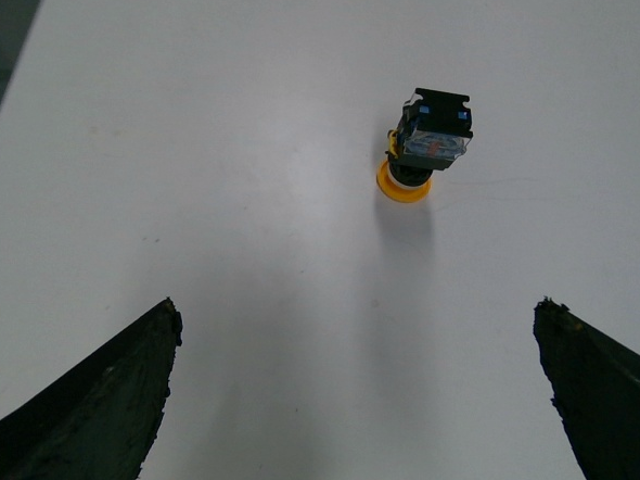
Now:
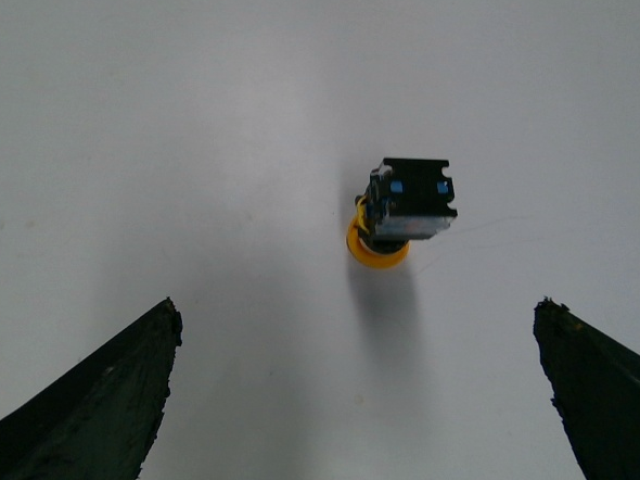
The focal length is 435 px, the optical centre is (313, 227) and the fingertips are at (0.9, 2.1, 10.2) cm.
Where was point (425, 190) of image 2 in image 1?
[447, 115]
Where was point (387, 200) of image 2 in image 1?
[416, 121]
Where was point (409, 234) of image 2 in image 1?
[431, 157]
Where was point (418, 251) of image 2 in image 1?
[438, 193]
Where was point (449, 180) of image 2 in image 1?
[468, 111]
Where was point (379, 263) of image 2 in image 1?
[403, 197]
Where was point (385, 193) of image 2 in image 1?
[414, 114]
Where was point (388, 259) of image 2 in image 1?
[412, 193]
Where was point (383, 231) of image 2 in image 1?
[409, 151]
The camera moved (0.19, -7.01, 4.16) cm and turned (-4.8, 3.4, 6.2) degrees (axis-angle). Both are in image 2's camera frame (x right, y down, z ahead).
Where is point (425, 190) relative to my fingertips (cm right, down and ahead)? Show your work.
In image 1: (447, 115)
Lens distortion: small
Corrected for the turn = (447, 115) rotated by (4.8, -3.4, -6.2) degrees = (408, 65)
Parallax in y = 65 − 190 = -125 px
Pixels from centre = 65 − 227 = -162 px
Depth = (focal length × move down − pixels from centre × move ahead) ÷ parallax = (435 × (-7.01) − (-162) × 4.16) ÷ (-125) = (-3049.35 − (-673.92)) ÷ (-125) = -2375.43 ÷ (-125) = 19.0 cm
Right of the camera = (x − centre x) × depth ÷ focal length = (425 − 313) × 19.0 ÷ 435 = 4.9 cm
Down from the camera = (y − centre y) × depth ÷ focal length = (190 − 227) × 19.0 ÷ 435 = -1.6 cm
Offset = (right, down, depth) − fingertips = (4.9, -1.6, 19.0) − (0.9, 2.1, 10.2) = (4.0, -3.7, 8.8) cm
Between the fingers? no
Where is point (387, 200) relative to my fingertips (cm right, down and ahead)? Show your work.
In image 1: (416, 121)
Lens distortion: small
Corrected for the turn = (416, 121) rotated by (4.8, -3.4, -6.2) degrees = (377, 74)
Parallax in y = 74 − 200 = -126 px
Pixels from centre = 74 − 227 = -153 px
Depth = (focal length × move down − pixels from centre × move ahead) ÷ parallax = (435 × (-7.01) − (-153) × 4.16) ÷ (-126) = (-3049.35 − (-636.48)) ÷ (-126) = -2412.87 ÷ (-126) = 19.1 cm
Right of the camera = (x − centre x) × depth ÷ focal length = (387 − 313) × 19.1 ÷ 435 = 3.2 cm
Down from the camera = (y − centre y) × depth ÷ focal length = (200 − 227) × 19.1 ÷ 435 = -1.2 cm
Offset = (right, down, depth) − fingertips = (3.2, -1.2, 19.1) − (0.9, 2.1, 10.2) = (2.3, -3.3, 8.9) cm
Between the fingers? no
